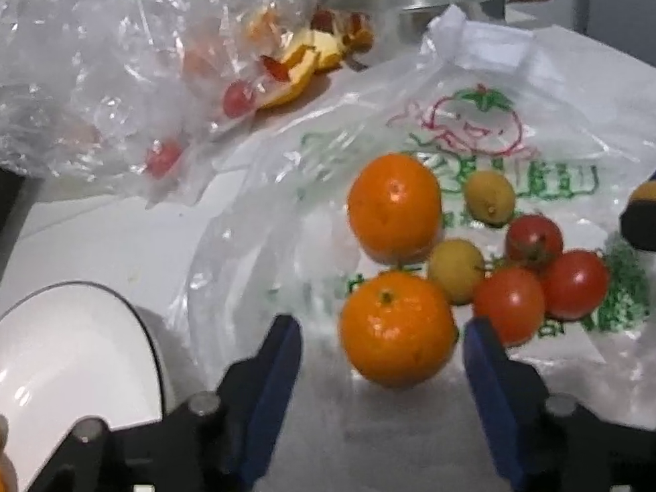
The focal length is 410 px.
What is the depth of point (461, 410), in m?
0.133
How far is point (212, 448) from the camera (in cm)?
6.9
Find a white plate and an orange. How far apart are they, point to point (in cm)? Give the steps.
White plate: at (71, 352), depth: about 15.9 cm
Orange: at (399, 328), depth: about 12.8 cm
Difference across the image: about 16.7 cm
Depth difference = 15.9 - 12.8 = 3.1 cm
Total distance = sqrt(difference across the image^2 + depth difference^2) = sqrt(16.7^2 + 3.1^2) = 17.0 cm
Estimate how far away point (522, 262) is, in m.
0.152
